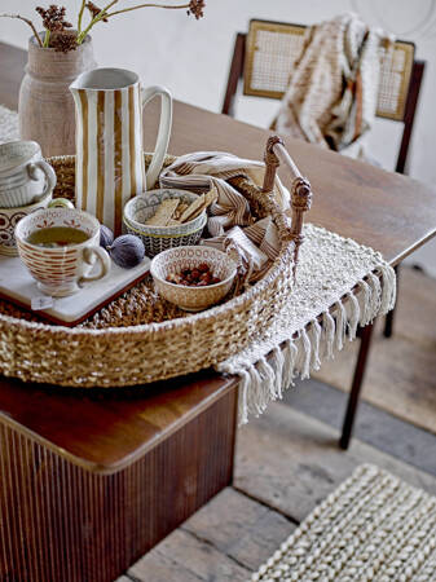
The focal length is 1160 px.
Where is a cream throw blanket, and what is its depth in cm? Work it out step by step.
Position in the image: (334, 86)
Opposite edges: (317, 144), (356, 14)
Span in pixels = √((356 − 317)² + (144 − 14)²) = 136 px
Physical span ≈ 32.0 cm
Depth = focal length × physical span ÷ span in pixels = 1160 × 32.0 ÷ 136 = 272.9 cm
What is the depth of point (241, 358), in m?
1.53
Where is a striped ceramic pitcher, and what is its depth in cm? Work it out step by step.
Position in the image: (114, 141)
Opposite edges: (115, 234), (118, 69)
Span in pixels = √((118 − 115)² + (234 − 69)²) = 165 px
Physical span ≈ 23.6 cm
Depth = focal length × physical span ÷ span in pixels = 1160 × 23.6 ÷ 165 = 165.9 cm
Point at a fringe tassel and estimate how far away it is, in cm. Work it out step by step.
Position in the image: (316, 344)
Opposite edges: (316, 320), (316, 369)
Span in pixels = 369 − 320 = 49 px
Physical span ≈ 6.9 cm
Depth = focal length × physical span ÷ span in pixels = 1160 × 6.9 ÷ 49 = 163.3 cm
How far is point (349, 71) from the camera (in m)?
2.75
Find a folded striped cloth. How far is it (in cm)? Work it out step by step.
Position in the image: (230, 206)
Opposite edges: (193, 153), (271, 263)
Span in pixels = √((271 − 193)² + (263 − 153)²) = 135 px
Physical span ≈ 20.2 cm
Depth = focal length × physical span ÷ span in pixels = 1160 × 20.2 ÷ 135 = 173.6 cm
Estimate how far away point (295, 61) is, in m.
2.75
